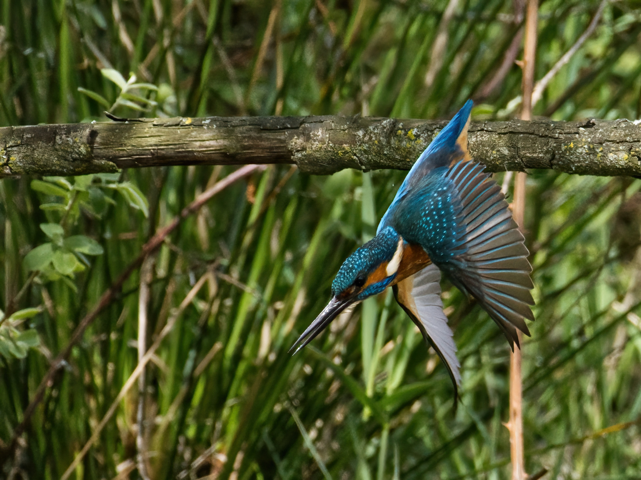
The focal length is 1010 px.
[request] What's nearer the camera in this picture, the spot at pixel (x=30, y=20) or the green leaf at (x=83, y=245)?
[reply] The green leaf at (x=83, y=245).
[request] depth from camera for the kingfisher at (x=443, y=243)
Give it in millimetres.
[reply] 534 millimetres.
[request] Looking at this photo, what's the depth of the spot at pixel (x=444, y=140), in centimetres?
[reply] 53.7 centimetres.
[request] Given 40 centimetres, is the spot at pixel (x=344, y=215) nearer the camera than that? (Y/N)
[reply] N.
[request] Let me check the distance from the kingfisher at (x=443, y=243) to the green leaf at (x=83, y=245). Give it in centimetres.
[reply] 20.9 centimetres.
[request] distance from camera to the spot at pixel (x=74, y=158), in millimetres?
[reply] 529 millimetres.
